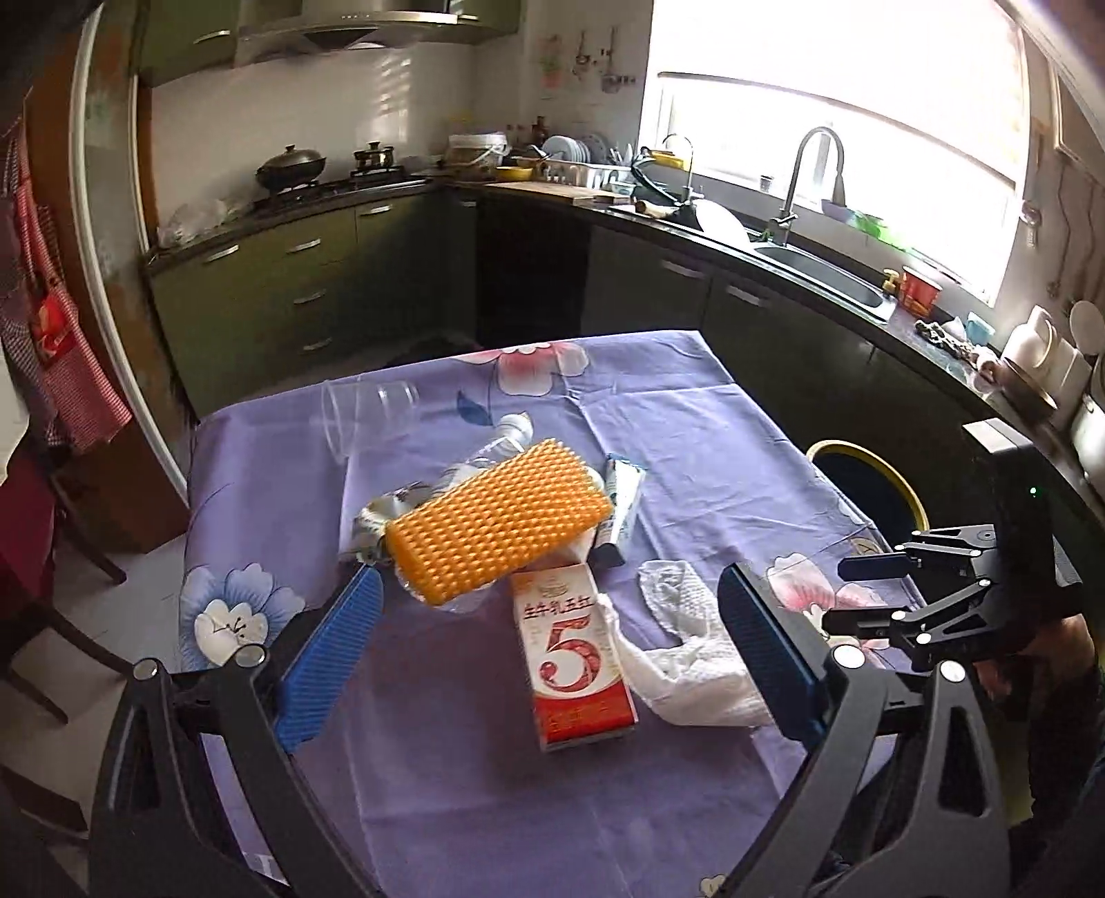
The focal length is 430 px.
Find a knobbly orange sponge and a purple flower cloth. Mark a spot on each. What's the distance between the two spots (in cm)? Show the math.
Knobbly orange sponge: at (535, 500), depth ~ 25.9 cm
Purple flower cloth: at (427, 768), depth ~ 19.4 cm
Offset in the image plane ~ 17.0 cm
Depth offset = 25.9 - 19.4 = 6.5 cm
Total distance = sqrt(offset in the image plane**2 + depth offset**2) = sqrt(17.0**2 + 6.5**2) = 18.2 cm
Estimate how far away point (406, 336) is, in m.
1.879
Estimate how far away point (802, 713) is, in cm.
6.0
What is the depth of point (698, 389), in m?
0.510
